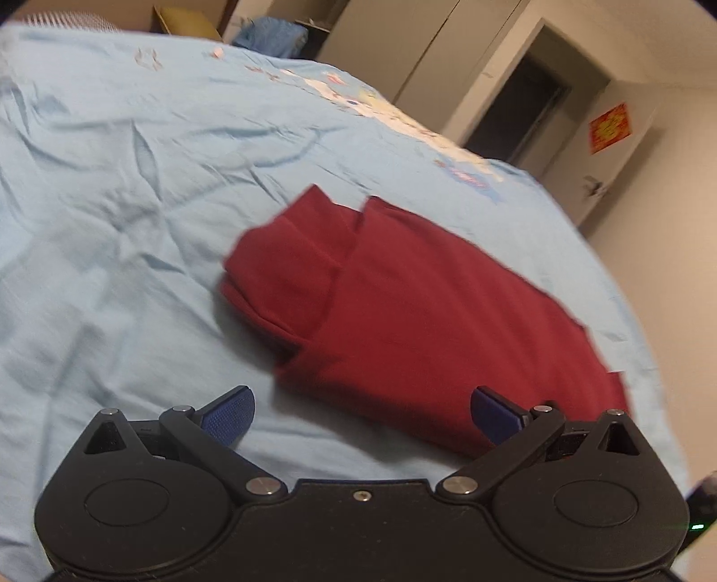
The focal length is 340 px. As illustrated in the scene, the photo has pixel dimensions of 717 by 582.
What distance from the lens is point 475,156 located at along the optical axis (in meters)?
1.44

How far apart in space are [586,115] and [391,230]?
315.4 centimetres

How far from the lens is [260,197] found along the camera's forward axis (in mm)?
259

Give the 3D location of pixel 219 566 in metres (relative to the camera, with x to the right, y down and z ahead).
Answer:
(-0.023, 0.042, 0.039)

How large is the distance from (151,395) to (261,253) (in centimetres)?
10.0

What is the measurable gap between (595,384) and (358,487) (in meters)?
0.38

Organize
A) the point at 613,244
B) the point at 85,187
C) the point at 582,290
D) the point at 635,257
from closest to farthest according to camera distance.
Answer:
1. the point at 85,187
2. the point at 582,290
3. the point at 635,257
4. the point at 613,244

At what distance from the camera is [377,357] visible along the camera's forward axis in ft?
0.61

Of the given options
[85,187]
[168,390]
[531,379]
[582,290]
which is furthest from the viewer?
[582,290]

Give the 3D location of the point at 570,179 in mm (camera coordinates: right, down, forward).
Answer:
(1658, -1034, 2170)

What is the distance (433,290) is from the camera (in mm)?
267

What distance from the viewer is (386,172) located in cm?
51.6

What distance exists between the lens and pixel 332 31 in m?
2.18

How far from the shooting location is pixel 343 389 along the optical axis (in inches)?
6.43

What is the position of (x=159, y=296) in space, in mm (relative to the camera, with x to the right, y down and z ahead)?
(-108, -7, 155)

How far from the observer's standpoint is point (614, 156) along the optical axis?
171.2cm

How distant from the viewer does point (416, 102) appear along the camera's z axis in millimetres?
2456

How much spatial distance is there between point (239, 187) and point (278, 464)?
0.21 metres

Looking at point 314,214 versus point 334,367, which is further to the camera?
point 314,214

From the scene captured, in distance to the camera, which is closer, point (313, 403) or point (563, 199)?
point (313, 403)

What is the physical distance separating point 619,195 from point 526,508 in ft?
9.72

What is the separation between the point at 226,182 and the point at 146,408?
0.19 metres
